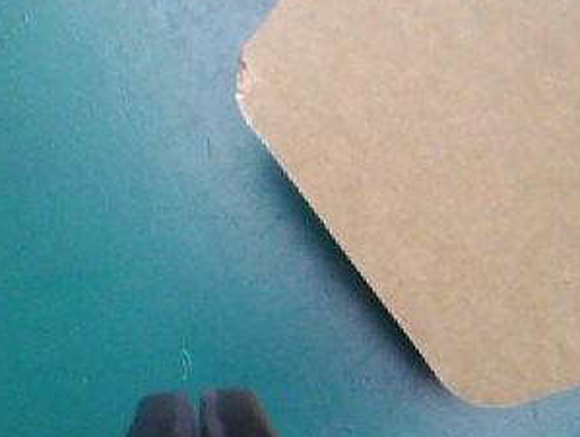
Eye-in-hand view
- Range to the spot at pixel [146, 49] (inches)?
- About 12.0 inches.
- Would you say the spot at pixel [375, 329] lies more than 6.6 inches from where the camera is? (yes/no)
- Yes.
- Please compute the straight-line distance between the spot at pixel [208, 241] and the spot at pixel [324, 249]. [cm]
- About 3.6 centimetres.
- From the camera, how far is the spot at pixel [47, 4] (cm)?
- About 30.5 centimetres.
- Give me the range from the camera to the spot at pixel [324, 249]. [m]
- About 0.298 metres.
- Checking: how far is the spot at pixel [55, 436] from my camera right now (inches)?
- About 11.5 inches.
